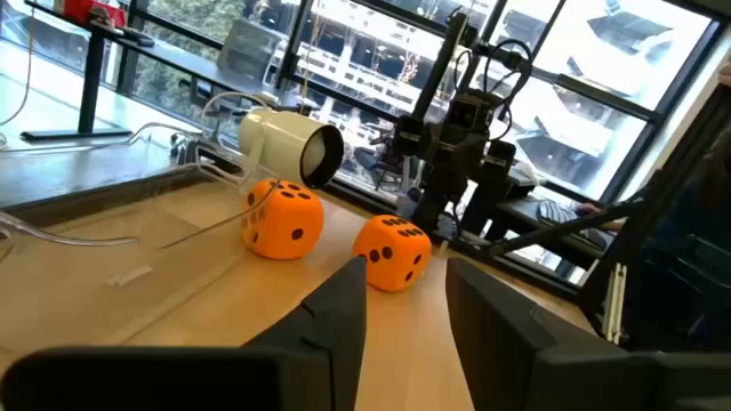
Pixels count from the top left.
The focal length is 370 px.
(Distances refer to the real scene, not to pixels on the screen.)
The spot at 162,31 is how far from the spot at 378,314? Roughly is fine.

11 ft

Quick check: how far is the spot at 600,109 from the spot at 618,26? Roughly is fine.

2 ft

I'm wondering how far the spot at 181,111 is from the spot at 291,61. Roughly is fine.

3 ft

